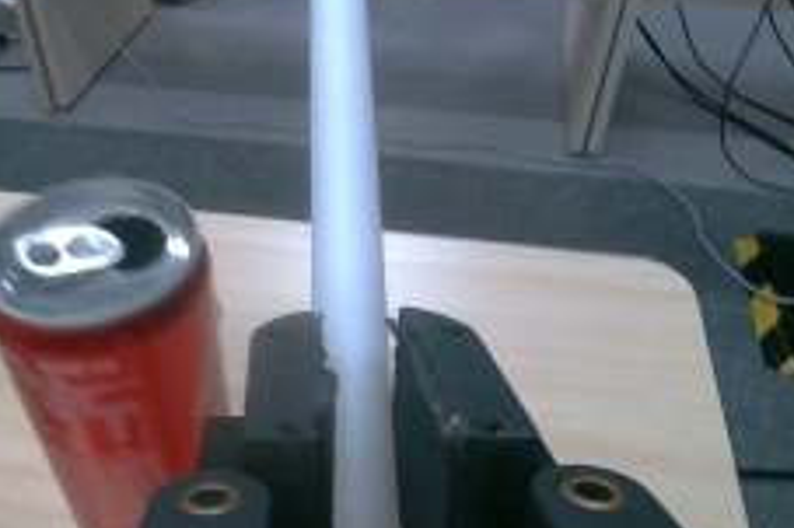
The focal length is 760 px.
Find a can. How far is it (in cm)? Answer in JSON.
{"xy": [99, 372], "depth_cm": 17.5}
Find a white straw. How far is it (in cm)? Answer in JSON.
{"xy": [344, 229], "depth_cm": 11.0}
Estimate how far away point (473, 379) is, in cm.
8.1
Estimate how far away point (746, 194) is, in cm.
147.9
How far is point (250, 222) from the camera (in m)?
0.428
